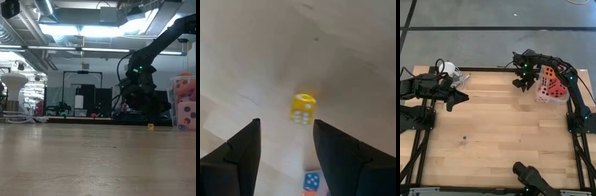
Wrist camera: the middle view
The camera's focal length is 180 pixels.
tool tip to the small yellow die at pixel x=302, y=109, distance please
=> 1.5cm
